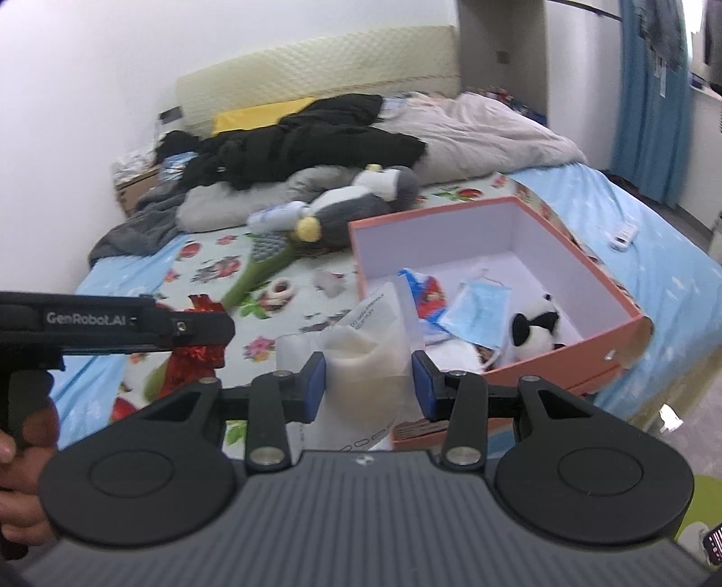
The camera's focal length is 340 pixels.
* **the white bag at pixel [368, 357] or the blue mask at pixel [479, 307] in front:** The white bag.
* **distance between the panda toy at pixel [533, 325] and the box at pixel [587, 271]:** 11.1 cm.
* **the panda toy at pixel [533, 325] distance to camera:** 38.4 cm.
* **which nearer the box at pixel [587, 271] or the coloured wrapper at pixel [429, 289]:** The box.
